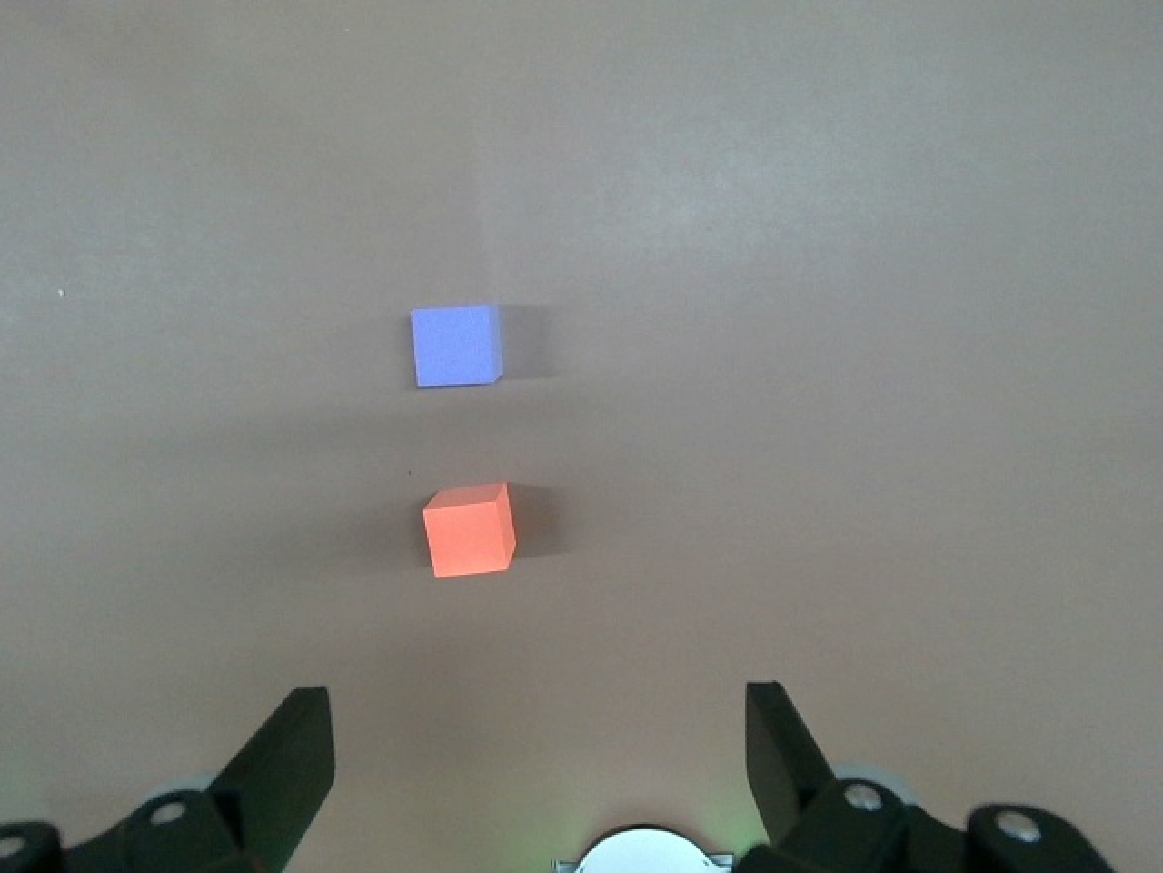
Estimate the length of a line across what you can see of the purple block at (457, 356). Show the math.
Physical span ≈ 6.2 cm
Opposite edges: (455, 306), (459, 386)
Span in pixels = sqrt((459 - 455)^2 + (386 - 306)^2) = 80 px
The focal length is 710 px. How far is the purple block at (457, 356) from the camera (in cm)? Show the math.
Distance from the camera = focal length * physical span / span in pixels = 710 * 6.2 / 80 = 55.0 cm
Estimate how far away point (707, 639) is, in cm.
66.1
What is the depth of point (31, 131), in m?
0.58
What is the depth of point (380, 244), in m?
0.59
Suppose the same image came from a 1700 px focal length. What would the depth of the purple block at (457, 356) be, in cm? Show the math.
Distance from the camera = focal length * physical span / span in pixels = 1700 * 6.2 / 80 = 131.8 cm
